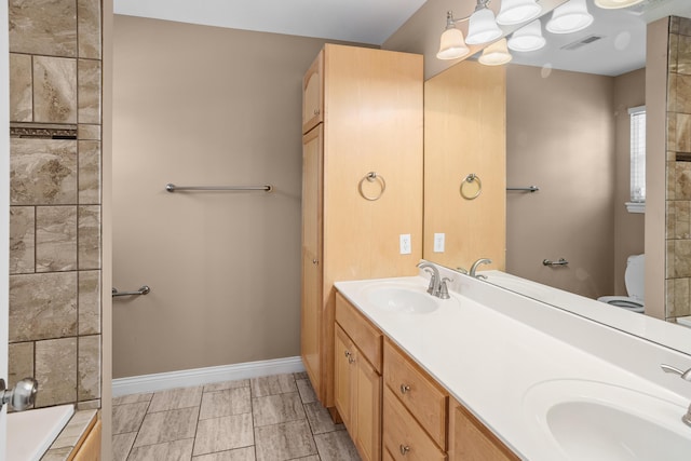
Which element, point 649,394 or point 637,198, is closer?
point 649,394

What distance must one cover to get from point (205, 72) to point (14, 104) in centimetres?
152

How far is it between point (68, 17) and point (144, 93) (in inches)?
51.1

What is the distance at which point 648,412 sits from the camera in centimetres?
86

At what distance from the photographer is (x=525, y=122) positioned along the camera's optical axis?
5.04 ft

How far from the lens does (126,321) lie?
2.47 metres

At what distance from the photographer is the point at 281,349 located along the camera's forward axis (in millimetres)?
2754

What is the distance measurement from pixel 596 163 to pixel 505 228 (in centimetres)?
50

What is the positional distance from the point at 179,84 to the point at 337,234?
4.81ft

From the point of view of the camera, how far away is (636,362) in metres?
1.05

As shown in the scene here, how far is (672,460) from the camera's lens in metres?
0.80

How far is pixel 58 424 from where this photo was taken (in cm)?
111

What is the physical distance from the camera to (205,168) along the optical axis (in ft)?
8.33

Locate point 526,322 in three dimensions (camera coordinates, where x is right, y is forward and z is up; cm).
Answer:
(70, 146, -36)

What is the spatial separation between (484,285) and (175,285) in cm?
195

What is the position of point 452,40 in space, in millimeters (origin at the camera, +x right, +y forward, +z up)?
(523, 1833, 926)

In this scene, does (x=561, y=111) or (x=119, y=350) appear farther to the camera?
(x=119, y=350)

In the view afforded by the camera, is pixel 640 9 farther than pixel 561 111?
No

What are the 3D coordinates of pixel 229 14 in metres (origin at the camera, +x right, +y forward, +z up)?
(-0.73, 2.37, 1.36)

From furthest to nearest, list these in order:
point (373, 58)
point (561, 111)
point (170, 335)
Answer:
point (170, 335)
point (373, 58)
point (561, 111)

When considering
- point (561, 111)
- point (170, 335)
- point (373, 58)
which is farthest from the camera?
point (170, 335)

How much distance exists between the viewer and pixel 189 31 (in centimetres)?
247

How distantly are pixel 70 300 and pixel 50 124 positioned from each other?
22.1 inches
